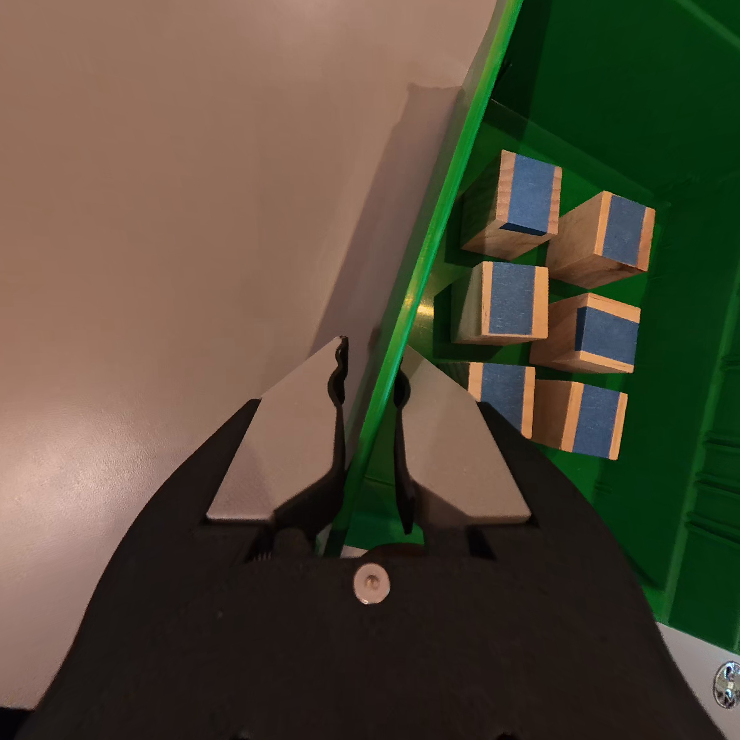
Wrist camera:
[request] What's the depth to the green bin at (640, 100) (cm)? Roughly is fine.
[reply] 19cm
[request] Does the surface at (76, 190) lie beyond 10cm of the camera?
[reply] Yes
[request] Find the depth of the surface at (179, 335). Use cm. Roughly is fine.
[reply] 17cm
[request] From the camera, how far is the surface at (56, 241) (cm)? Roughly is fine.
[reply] 16cm
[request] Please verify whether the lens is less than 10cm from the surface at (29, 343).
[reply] No
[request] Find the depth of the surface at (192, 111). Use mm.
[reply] 171mm
